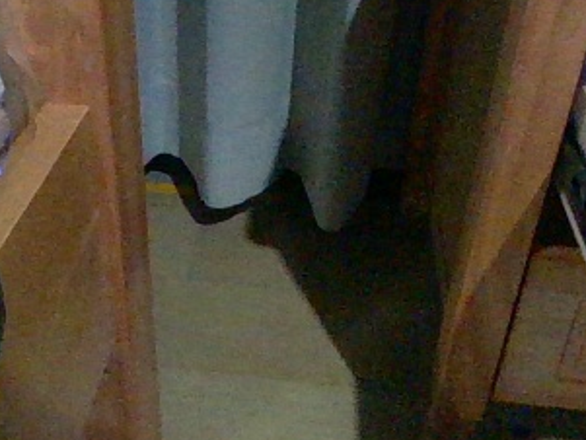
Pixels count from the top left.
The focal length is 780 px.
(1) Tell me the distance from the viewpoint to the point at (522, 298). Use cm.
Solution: 56.8 centimetres
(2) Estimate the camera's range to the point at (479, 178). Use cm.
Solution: 49.0 centimetres
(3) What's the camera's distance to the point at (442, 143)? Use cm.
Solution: 69.1 centimetres
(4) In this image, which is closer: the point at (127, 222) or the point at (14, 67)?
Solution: The point at (14, 67)
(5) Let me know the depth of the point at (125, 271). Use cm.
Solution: 42.9 centimetres
